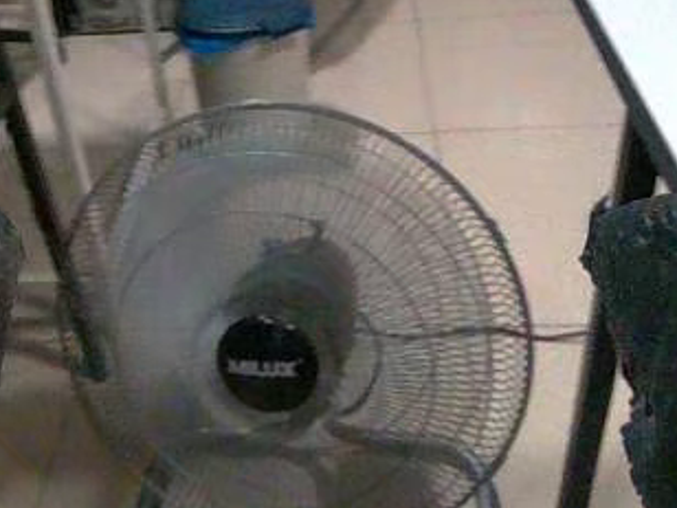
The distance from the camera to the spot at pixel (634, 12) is 525 mm.
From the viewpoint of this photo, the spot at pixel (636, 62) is 478 mm away.
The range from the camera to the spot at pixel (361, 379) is 860 mm.
